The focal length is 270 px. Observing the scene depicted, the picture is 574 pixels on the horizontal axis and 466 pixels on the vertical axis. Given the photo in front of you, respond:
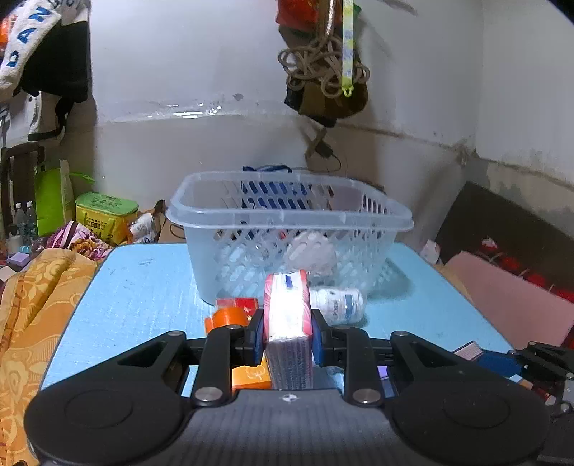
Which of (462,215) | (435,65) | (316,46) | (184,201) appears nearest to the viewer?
(184,201)

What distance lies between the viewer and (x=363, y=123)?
39.59 inches

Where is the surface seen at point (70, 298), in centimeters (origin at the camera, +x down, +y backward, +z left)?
(11.5, -51.5, 55.8)

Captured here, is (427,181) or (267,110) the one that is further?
(427,181)

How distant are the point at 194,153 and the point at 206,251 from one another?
860 mm

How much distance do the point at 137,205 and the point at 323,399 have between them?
115.7 centimetres

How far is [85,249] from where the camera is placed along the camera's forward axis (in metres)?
0.762

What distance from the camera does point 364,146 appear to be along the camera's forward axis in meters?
1.055

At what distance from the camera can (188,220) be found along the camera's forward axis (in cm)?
23.6

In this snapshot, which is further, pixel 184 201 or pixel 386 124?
pixel 386 124

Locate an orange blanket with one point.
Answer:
(36, 305)

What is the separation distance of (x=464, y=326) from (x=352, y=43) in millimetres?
785

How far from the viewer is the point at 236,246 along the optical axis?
0.871ft

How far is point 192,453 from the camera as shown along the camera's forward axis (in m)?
0.037

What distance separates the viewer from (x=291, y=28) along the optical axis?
75.1 cm

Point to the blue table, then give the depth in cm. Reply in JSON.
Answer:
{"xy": [144, 287], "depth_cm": 32.7}

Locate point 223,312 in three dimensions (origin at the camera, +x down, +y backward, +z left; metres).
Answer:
(0.052, -0.228, 0.056)

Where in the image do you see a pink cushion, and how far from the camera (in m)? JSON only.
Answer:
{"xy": [509, 301], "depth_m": 0.630}

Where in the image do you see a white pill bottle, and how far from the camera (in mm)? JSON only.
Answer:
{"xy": [337, 305], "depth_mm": 283}

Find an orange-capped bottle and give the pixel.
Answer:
[230,317]

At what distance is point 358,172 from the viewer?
111.0cm

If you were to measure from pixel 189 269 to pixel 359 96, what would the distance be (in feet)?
2.520

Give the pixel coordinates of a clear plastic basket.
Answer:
(287,219)
